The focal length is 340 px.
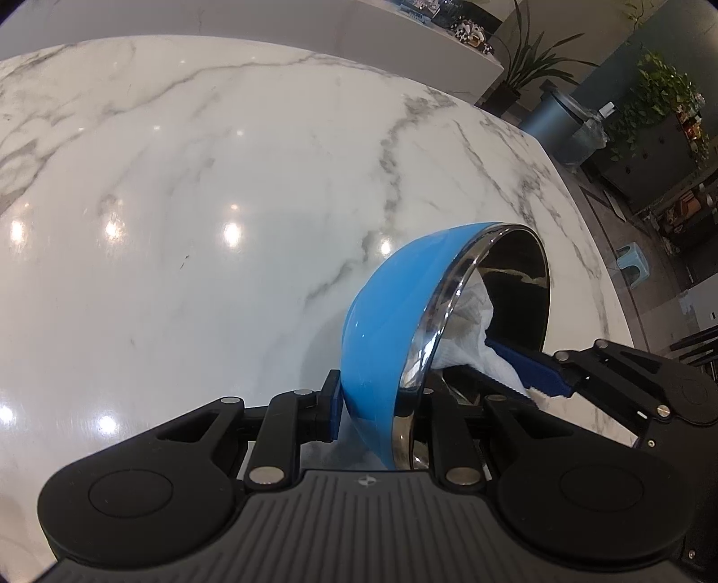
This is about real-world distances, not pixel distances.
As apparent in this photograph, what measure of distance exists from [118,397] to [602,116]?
7.836ft

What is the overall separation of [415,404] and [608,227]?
2328 mm

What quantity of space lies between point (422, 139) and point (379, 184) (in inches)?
4.45

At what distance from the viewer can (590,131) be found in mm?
1471

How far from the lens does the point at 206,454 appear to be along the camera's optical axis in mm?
62

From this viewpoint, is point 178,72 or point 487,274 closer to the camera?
point 487,274

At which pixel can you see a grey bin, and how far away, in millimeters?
(561, 130), 1344 millimeters

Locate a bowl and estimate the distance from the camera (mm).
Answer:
(382, 323), 100 mm

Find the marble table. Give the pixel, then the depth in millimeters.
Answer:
(202, 180), 199 millimeters

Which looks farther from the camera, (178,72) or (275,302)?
(178,72)

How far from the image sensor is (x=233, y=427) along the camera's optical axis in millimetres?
81

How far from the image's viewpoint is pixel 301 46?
100.5cm

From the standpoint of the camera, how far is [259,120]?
0.244 meters

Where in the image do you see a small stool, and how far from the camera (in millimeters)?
(631, 263), 1483 millimeters

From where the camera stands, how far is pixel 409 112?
13.84 inches

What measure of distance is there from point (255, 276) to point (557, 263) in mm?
345

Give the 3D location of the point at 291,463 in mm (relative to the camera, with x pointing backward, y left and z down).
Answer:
(-63, 16, 35)

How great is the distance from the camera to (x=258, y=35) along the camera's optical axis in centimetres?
91.0

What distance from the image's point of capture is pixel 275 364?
174mm

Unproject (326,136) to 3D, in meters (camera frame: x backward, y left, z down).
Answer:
(-0.269, 0.034, -0.143)

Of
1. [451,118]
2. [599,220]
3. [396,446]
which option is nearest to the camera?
[396,446]
